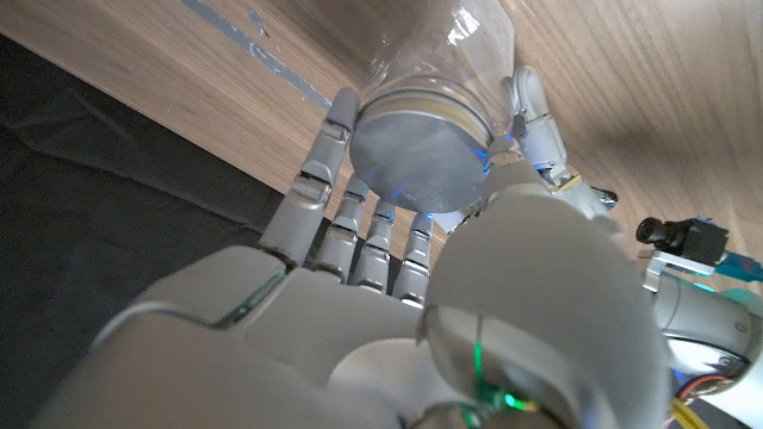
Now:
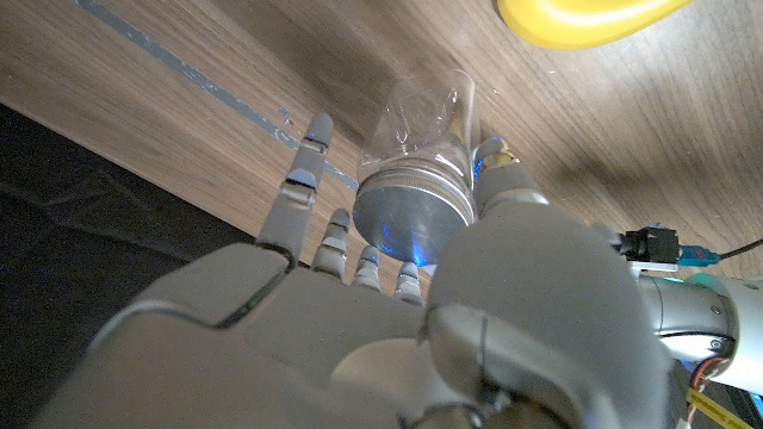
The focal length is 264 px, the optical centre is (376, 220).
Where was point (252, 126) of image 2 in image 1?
[222, 39]
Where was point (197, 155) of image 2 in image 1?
[166, 74]
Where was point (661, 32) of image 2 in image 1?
out of view
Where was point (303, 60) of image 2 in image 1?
out of view
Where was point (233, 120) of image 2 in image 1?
[198, 29]
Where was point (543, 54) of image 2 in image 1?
out of view
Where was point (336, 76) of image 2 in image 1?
out of view
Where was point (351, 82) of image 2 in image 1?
out of view
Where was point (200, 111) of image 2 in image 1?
[157, 13]
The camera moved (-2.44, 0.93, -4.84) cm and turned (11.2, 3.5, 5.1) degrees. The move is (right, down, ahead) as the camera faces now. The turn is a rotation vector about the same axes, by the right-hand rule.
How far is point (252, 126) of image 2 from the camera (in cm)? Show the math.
In image 1: (222, 39)
Lens distortion: small, but non-square pixels can throw off triangulation
Depth by eye: about 30.9 cm
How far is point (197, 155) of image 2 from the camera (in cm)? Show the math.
In image 1: (166, 74)
Lens distortion: small, but non-square pixels can throw off triangulation
Depth by eye: about 34.6 cm
